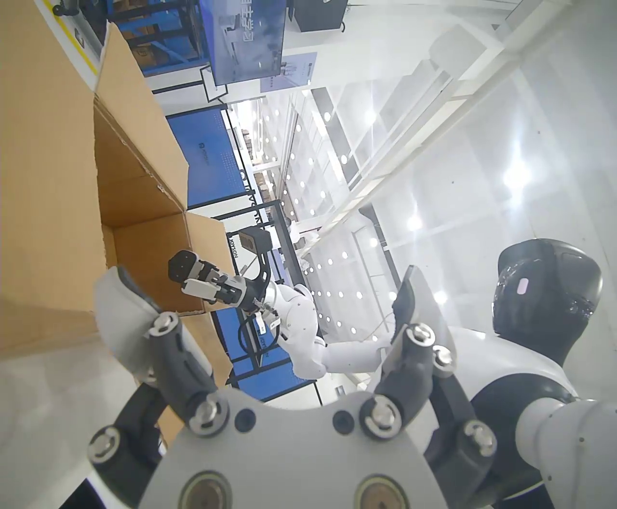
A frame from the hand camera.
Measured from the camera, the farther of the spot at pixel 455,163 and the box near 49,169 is the spot at pixel 455,163.
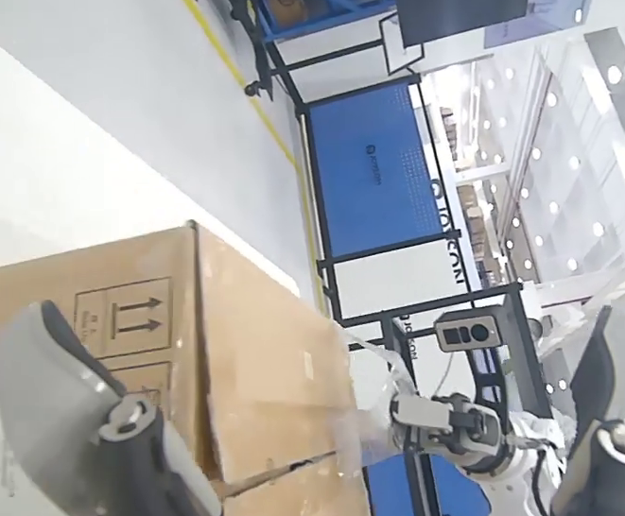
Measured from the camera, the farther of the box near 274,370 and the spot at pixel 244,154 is the spot at pixel 244,154.
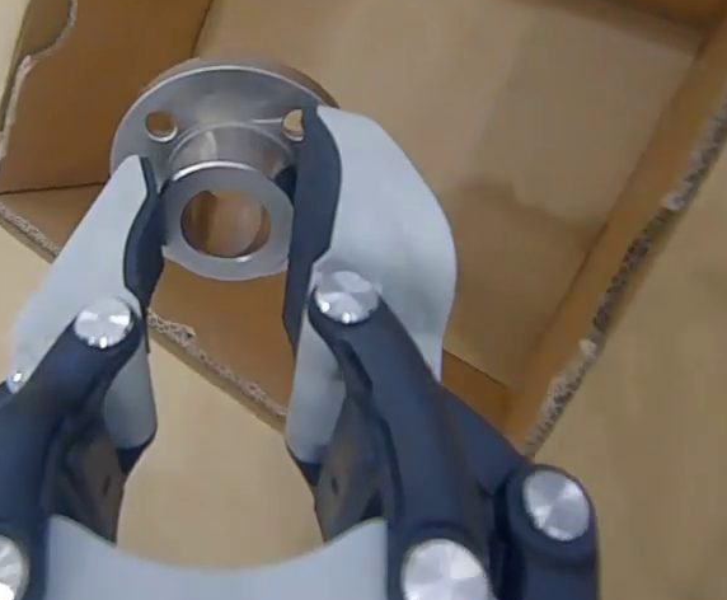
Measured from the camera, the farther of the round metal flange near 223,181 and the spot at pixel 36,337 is the round metal flange near 223,181.
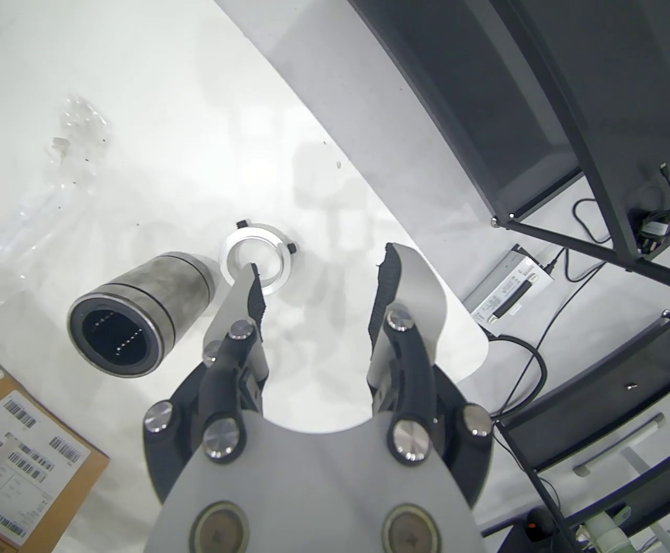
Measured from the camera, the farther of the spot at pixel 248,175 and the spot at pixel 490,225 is the spot at pixel 490,225.
